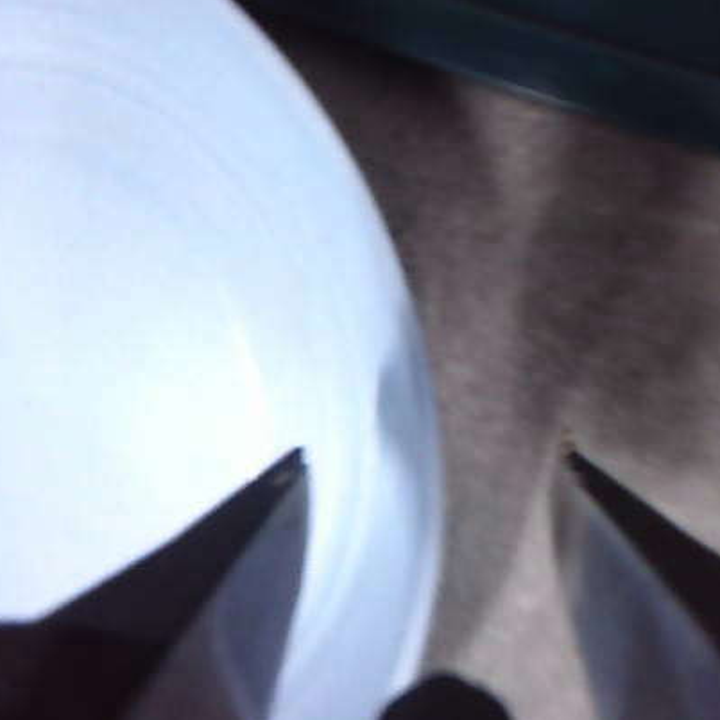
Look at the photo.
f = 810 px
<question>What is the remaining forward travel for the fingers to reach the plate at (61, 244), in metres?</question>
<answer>0.055 metres</answer>
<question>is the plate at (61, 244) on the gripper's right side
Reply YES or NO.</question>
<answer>NO</answer>
